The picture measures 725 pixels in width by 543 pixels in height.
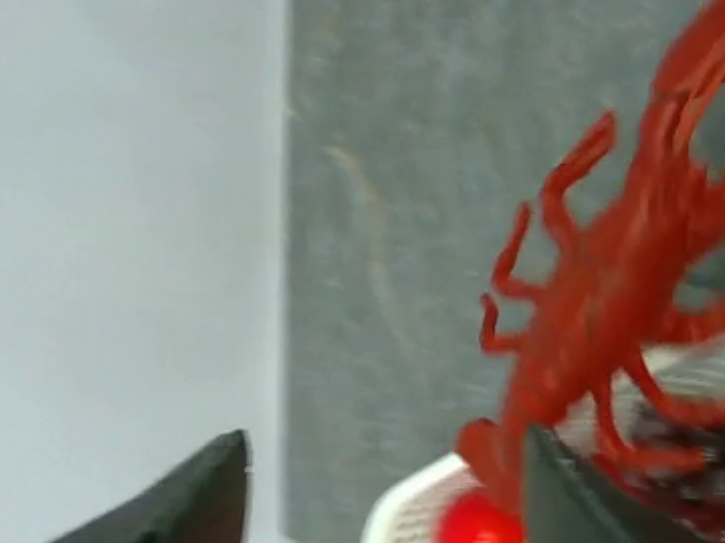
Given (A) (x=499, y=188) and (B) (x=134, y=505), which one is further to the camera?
(A) (x=499, y=188)

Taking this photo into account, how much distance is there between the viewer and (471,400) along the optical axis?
536 mm

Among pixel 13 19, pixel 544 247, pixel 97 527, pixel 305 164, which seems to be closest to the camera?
pixel 97 527

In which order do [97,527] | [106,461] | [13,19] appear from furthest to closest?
[106,461] > [13,19] > [97,527]

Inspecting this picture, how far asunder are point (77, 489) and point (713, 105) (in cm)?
51.0

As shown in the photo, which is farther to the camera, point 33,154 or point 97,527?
point 33,154

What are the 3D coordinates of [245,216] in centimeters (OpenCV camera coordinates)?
(-9.8, -4.5, 68.0)

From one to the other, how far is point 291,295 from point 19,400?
0.754ft

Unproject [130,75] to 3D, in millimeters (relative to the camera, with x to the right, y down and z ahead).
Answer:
(-172, -144, 611)

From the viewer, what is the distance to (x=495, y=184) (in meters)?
0.518

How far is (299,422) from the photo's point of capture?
68.1 centimetres

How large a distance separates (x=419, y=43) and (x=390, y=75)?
0.107ft

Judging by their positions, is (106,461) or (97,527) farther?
(106,461)

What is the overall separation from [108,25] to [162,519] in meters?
0.564

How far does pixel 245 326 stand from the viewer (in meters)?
0.686

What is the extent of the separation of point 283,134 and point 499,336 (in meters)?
0.285

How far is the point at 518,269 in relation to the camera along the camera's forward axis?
0.507 m

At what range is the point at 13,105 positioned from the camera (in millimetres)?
559

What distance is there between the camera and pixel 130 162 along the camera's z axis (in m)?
0.614

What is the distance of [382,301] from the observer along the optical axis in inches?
23.60

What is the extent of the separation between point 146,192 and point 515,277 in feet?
0.971

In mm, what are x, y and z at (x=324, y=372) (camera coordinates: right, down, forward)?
(-31, 84, 652)

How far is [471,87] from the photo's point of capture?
532mm
